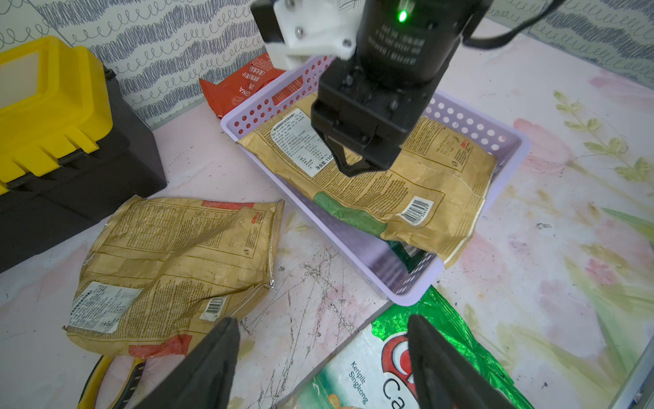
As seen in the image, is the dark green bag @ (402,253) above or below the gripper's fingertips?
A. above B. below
A.
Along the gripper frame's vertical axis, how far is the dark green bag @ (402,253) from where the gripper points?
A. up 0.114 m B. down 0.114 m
B.
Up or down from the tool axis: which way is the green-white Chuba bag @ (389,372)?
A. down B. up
A.
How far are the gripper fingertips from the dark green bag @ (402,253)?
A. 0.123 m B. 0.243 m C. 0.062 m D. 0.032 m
B.
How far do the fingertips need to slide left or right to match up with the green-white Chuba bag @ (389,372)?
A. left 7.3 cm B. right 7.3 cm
B.
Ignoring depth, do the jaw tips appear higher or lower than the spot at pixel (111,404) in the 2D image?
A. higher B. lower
A.
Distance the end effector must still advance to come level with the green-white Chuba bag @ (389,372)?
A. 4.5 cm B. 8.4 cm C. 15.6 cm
B.
